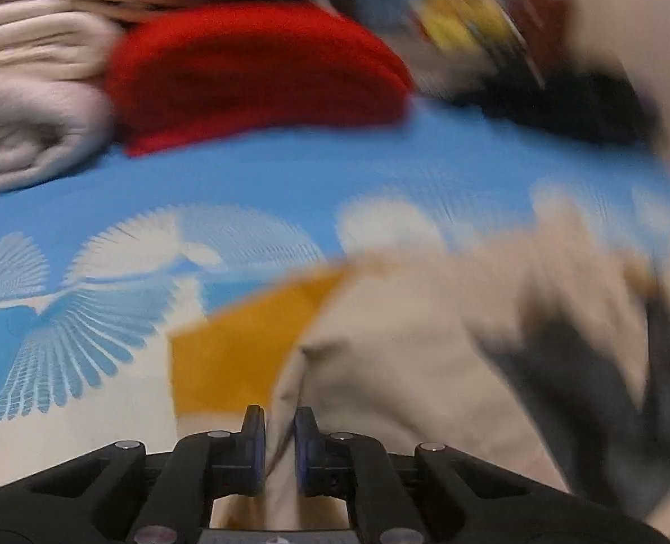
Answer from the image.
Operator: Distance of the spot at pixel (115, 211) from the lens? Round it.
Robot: 0.52 metres.
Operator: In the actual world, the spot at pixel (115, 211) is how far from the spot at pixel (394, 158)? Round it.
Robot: Roughly 0.47 metres.
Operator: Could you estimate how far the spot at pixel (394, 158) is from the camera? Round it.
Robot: Looks like 0.72 metres.
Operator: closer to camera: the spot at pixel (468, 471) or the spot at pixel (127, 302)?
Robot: I'd say the spot at pixel (468, 471).
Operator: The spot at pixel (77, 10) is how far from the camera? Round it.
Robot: It's roughly 0.56 metres from the lens.
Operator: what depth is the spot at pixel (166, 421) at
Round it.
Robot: Roughly 0.26 metres from the viewpoint.
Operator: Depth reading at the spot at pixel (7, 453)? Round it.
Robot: The spot at pixel (7, 453) sits about 0.21 metres away.
